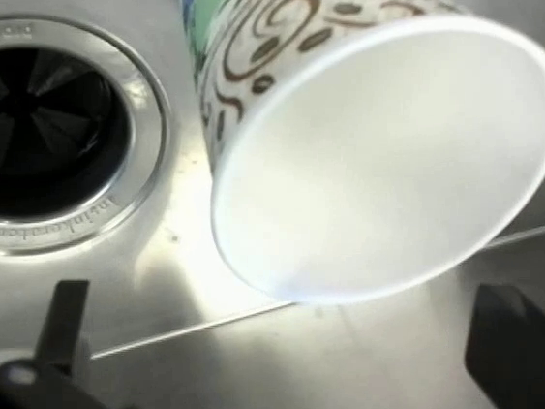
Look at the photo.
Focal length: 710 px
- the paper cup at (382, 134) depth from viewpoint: 0.18 metres
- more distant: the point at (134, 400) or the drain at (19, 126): the point at (134, 400)
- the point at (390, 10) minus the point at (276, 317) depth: -0.24 metres
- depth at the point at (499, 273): 0.41 metres
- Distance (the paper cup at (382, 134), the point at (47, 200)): 0.19 metres
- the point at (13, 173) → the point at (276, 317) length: 0.16 metres
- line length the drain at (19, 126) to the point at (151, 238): 0.08 metres
